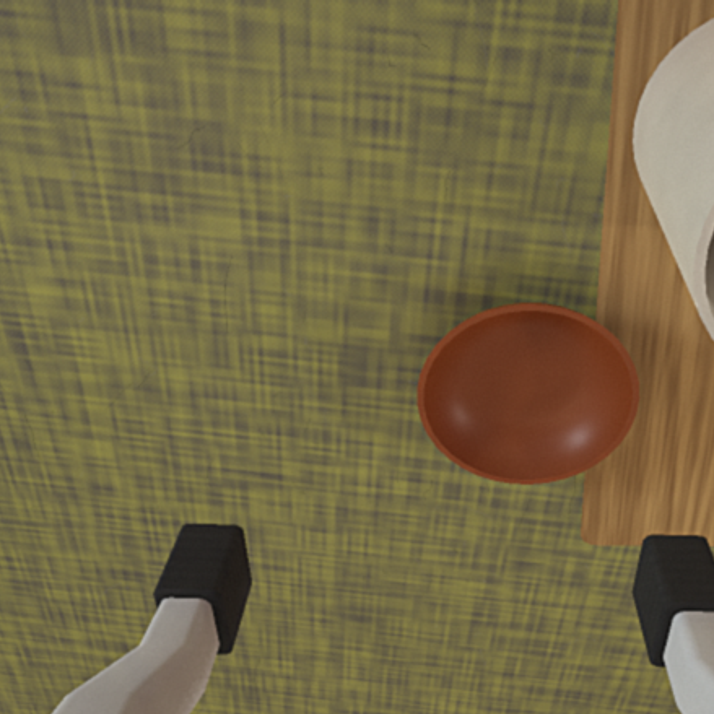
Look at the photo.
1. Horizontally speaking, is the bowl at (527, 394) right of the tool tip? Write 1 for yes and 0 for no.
1
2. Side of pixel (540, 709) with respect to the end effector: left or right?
right
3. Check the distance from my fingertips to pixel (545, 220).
22.3 cm
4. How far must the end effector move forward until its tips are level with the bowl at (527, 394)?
21.7 cm
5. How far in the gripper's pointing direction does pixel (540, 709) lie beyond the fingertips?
23.0 cm
